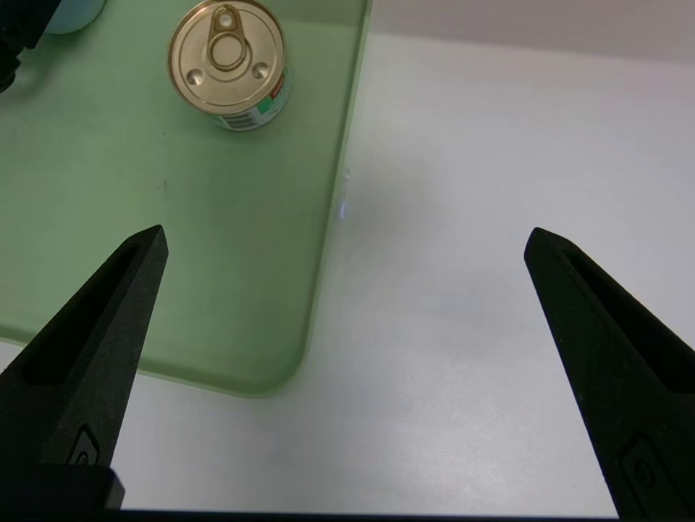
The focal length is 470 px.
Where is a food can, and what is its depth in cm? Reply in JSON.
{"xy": [227, 49], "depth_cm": 25.6}
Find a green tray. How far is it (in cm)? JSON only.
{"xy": [37, 172], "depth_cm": 30.8}
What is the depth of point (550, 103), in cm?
26.8
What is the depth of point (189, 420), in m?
0.286
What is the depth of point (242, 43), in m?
0.254
